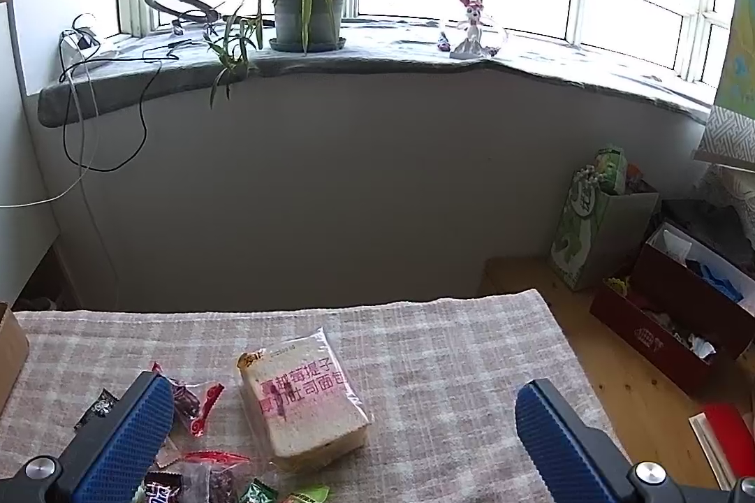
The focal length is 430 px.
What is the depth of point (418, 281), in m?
0.951
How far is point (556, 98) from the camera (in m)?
0.719
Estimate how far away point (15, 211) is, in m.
0.636
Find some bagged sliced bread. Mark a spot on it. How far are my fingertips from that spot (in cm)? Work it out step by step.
Where the fingertips would meet: at (342, 378), depth ≈ 12.9 cm
Bagged sliced bread: at (308, 418), depth ≈ 31.7 cm
Forward = object depth − fingertip depth = 31.7 − 12.9 = 18.8 cm
Right of the fingertips ≈ -2.5 cm
Down from the fingertips ≈ 8.5 cm
Total distance = √(forward² + right² + down²) = √(18.8² + (-2.5)² + 8.5²) = 20.8 cm
